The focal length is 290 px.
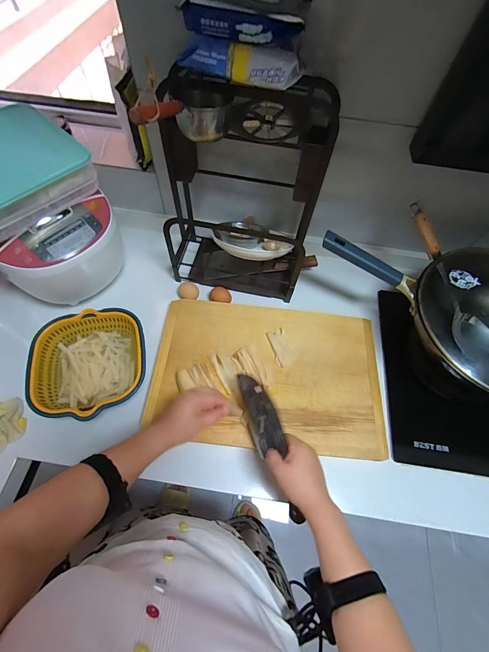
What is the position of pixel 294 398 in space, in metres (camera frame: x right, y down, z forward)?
(0.104, 0.149, 0.597)

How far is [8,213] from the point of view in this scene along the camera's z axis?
1.562 ft

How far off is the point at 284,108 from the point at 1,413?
2.568 ft

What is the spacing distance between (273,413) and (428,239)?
0.48 meters

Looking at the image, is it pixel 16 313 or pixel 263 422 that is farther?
pixel 16 313

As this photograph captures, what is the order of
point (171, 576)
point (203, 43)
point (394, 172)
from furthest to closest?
point (394, 172)
point (203, 43)
point (171, 576)

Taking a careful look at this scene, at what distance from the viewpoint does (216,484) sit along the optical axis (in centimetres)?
53.9

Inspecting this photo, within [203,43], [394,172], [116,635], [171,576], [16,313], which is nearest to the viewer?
[116,635]

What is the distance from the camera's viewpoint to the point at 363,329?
688 millimetres

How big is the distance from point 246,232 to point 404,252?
426 mm

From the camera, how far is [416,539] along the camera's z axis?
1.25 metres

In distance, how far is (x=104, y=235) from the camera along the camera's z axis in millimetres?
574

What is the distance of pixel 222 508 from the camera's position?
47.78 inches

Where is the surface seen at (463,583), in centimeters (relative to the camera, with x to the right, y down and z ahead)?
(99.5, 116.9, 131.3)

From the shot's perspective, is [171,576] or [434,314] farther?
[434,314]

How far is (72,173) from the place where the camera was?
518 millimetres

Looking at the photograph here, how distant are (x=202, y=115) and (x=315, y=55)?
3.150 ft

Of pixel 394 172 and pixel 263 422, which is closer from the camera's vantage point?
pixel 263 422

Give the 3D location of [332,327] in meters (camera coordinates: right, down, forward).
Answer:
(0.209, 0.003, 0.687)

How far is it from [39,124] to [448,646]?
7.484 feet

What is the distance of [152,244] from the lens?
2.398 ft

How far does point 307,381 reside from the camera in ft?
2.01

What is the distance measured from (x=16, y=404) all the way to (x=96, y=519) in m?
0.37
